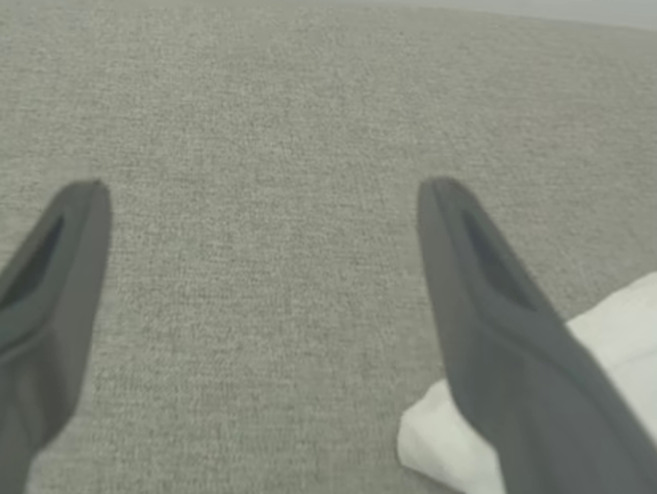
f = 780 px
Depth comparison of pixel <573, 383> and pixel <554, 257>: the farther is pixel <554, 257>.
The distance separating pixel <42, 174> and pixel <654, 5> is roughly 53cm.
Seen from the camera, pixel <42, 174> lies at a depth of 26cm.
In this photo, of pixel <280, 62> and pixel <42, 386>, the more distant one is pixel <280, 62>.
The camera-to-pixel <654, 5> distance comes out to 61cm.
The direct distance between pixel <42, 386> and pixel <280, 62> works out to 28cm.
